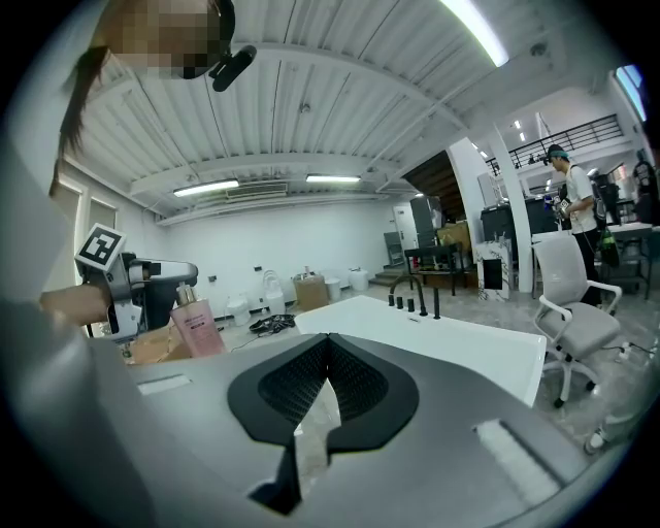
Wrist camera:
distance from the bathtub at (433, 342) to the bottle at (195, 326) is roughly 1.0 meters
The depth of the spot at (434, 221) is 2.9 meters.
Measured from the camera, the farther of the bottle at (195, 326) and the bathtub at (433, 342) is the bathtub.
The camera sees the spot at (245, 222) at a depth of 3.5 meters.
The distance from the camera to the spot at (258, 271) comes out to 3.5 meters.
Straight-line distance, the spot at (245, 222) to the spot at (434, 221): 4.3 meters.
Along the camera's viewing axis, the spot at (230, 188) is 2.6 meters out.
